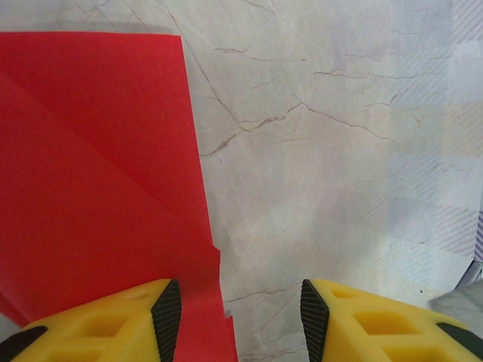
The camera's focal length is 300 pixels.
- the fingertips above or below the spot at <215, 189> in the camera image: below
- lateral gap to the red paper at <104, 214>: 1.4 inches to the left
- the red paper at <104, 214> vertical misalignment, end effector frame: 1.2 inches up
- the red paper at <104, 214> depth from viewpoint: 3.1 inches
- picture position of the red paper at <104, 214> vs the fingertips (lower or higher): higher
